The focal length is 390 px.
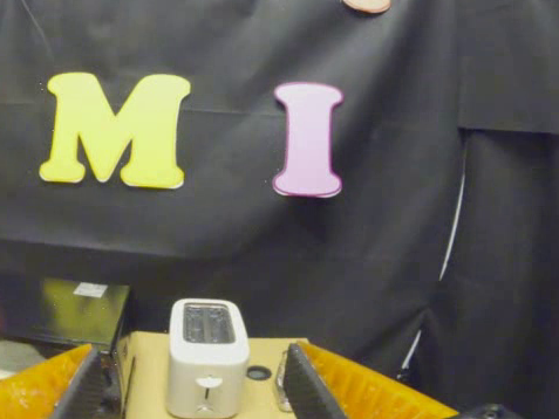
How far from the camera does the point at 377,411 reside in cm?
9.6

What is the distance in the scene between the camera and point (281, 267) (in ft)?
2.99

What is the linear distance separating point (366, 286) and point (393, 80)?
607 mm

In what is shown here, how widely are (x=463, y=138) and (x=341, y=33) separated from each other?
469mm

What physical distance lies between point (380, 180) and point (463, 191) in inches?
10.47

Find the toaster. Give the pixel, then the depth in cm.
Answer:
(206, 358), 49.6 cm

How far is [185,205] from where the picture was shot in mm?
839

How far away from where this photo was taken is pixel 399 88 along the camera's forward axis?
911mm

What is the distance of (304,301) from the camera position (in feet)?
3.09

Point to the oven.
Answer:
(22, 337)

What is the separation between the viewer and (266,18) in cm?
81.5

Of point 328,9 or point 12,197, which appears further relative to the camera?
point 328,9

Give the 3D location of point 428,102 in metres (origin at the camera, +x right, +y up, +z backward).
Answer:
(0.420, 0.316, -0.926)

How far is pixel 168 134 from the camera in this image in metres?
0.82

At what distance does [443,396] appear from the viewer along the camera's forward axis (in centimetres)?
86.3

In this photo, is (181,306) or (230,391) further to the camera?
(181,306)

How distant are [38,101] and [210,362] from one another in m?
0.74

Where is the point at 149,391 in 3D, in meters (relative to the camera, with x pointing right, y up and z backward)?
(-0.211, -0.375, -0.572)

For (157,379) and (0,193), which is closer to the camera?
(157,379)
